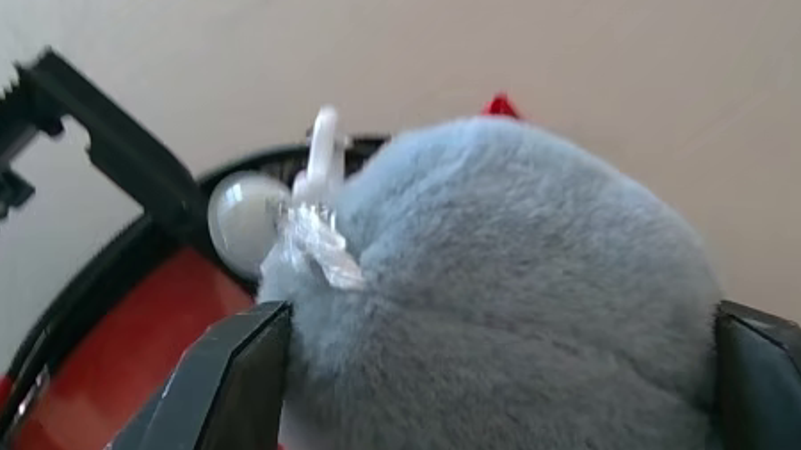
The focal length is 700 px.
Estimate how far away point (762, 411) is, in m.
0.099
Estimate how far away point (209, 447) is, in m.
0.084
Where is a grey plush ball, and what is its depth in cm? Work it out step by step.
Pixel: (497, 409)
Opposite edges: (293, 347), (713, 343)
Size in pixels = √((713 - 293)² + (347 - 343)²) = 420 px
Physical size ≈ 7.0 cm
Distance from the camera = focal length × physical size / size in pixels = 700 × 7.0 / 420 = 11.7 cm
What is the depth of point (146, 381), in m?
0.198
